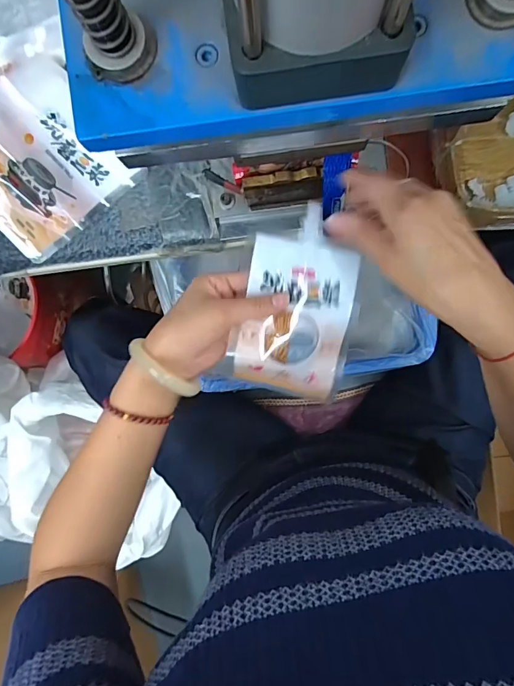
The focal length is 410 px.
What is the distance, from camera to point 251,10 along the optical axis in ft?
0.524

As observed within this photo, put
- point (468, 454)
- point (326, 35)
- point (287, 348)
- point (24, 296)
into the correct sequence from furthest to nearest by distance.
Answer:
point (24, 296) > point (468, 454) > point (287, 348) > point (326, 35)

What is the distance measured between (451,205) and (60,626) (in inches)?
16.33

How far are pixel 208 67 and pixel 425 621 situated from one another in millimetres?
294

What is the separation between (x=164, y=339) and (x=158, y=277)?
0.264 metres

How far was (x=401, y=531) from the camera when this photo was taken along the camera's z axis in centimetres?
25.1

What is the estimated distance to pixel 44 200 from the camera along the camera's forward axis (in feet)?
1.365

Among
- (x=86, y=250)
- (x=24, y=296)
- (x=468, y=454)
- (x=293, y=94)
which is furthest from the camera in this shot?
(x=24, y=296)

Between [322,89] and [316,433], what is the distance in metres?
0.524

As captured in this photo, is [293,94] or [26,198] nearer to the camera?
[293,94]

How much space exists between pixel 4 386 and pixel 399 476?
2.312 ft

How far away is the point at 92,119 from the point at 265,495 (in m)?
0.364

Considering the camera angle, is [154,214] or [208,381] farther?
[208,381]

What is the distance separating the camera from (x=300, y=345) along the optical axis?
0.367 meters

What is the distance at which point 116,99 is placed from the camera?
0.200m

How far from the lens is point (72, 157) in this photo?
16.28 inches

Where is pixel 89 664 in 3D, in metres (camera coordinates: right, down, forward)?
(-0.105, 0.201, 0.257)

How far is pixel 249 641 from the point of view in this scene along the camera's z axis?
0.213 m

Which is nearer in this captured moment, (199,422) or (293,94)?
(293,94)

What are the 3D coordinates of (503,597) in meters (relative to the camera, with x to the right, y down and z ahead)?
(0.128, 0.132, 0.206)

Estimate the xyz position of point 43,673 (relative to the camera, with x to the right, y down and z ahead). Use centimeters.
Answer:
(-13.2, 20.4, 25.5)

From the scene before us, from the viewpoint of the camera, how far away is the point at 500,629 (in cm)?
19.2

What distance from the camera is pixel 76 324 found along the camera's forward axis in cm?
63.4
